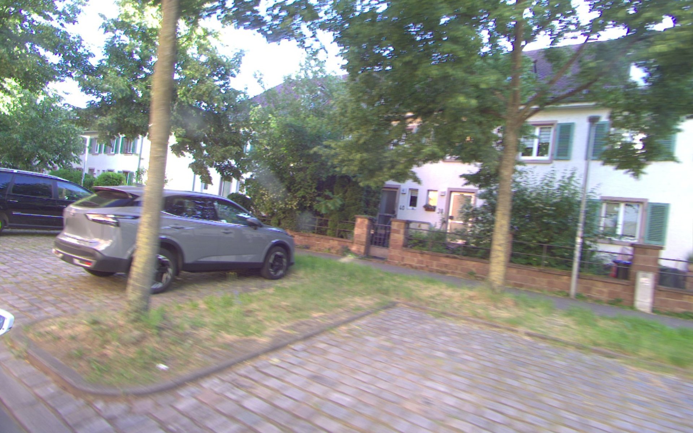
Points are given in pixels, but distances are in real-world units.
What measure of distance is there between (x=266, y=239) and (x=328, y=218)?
7552 mm

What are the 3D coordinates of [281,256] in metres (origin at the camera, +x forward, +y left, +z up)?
(7.80, 1.46, -0.63)

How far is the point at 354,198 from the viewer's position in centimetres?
1371

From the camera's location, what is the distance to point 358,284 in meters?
7.55

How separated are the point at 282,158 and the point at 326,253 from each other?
168 inches

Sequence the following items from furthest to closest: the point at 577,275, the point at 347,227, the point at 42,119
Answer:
the point at 42,119, the point at 347,227, the point at 577,275

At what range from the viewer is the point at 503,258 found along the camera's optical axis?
24.1 feet

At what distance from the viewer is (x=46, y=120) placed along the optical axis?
66.4ft

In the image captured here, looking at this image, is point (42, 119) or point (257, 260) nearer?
point (257, 260)

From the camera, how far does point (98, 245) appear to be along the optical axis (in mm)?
4981

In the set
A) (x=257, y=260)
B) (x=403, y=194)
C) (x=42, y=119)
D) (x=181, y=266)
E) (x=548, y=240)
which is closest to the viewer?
(x=181, y=266)

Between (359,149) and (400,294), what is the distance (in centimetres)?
345

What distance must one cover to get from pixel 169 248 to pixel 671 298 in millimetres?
11170

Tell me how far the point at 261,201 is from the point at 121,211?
10121 mm

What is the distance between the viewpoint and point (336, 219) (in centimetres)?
1386

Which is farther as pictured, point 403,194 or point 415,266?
point 403,194

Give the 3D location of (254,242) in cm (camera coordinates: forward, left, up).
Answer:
(706, 185, -31)

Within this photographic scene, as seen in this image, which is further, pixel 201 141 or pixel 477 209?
pixel 201 141

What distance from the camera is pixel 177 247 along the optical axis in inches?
224

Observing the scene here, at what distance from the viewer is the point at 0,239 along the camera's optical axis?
9.17 m

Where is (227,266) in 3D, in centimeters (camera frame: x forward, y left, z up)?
(651, 221, -71)

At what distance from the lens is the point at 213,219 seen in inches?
251

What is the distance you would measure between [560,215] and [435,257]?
385 cm
